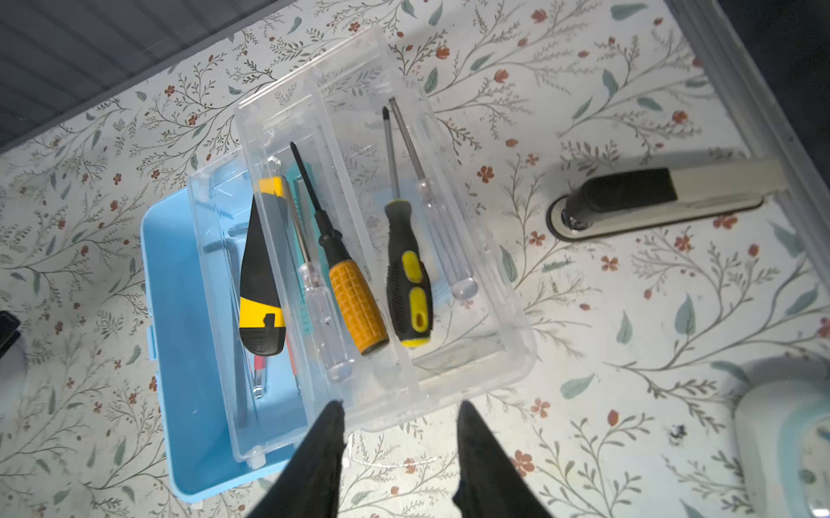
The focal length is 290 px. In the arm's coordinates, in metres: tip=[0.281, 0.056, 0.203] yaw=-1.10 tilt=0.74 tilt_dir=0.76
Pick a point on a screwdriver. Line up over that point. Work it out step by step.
Screwdriver: at (352, 294)
Spot straight below the gripper: (449, 357)
Gap right in the image ≈ -0.044 m
Gap up in the image ≈ 0.046 m
Image right, in the arm's axes = (cos(yaw), sin(yaw)) = (cos(-1.10), sin(-1.10)) = (0.454, -0.891)
Image up, in the arm's axes = (-sin(yaw), cos(yaw)) = (0.891, 0.454)
Move = gap right × image right + gap up × image up = -0.044 × (0.454, -0.891) + 0.046 × (0.891, 0.454) = (0.021, 0.060) m
Goal = tip + move = (0.281, 0.056) + (0.021, 0.060) = (0.302, 0.116) m
Distance to move = √(0.021² + 0.060²) = 0.064 m
Lined up to begin with (within 0.02 m)? 0.064 ≥ 0.02, so no
